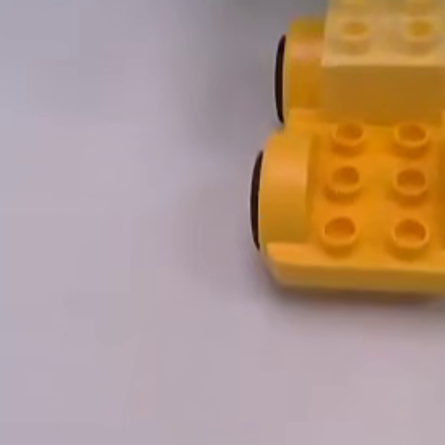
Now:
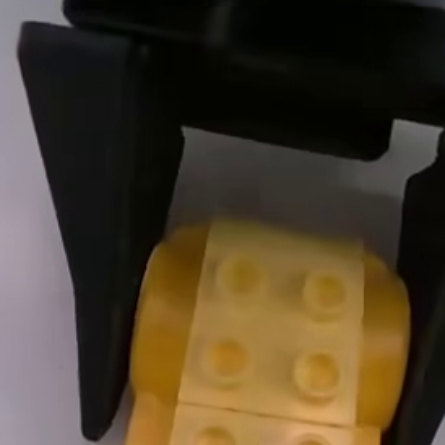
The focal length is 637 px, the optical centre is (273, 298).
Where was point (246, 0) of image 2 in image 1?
out of view
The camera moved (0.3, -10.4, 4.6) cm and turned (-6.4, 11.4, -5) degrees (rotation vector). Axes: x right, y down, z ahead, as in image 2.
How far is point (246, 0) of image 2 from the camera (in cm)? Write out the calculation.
Same point in image 1: out of view, so can't triangulate
Depth ≈ 9.8 cm
